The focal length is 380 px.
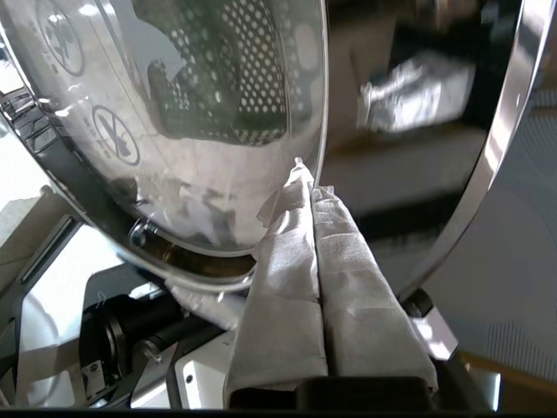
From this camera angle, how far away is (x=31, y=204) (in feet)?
2.54

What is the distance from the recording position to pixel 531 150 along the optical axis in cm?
92.6

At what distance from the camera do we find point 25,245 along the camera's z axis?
765 mm

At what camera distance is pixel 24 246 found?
2.505 feet
